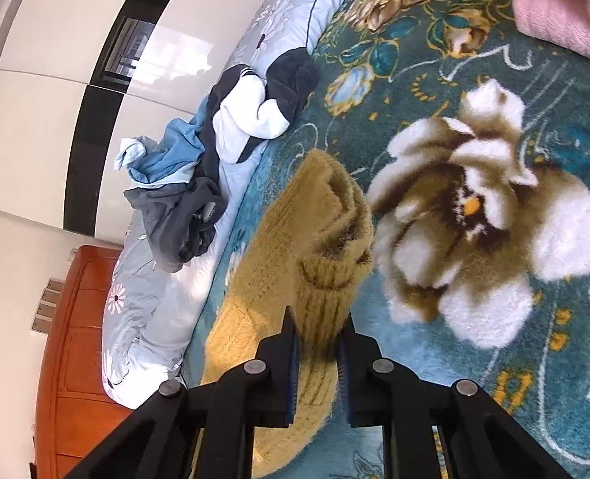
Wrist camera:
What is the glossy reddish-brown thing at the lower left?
It looks like a wooden headboard.
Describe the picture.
A black two-jawed gripper holds a mustard-yellow knitted garment over a bed with a teal floral blanket, with more clothes piled on pale blue bedding by a wall of white cabinets.
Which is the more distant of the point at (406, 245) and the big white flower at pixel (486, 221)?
the point at (406, 245)
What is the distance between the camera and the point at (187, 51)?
1259 millimetres
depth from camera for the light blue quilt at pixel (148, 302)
860 millimetres
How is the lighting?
Bright and clear
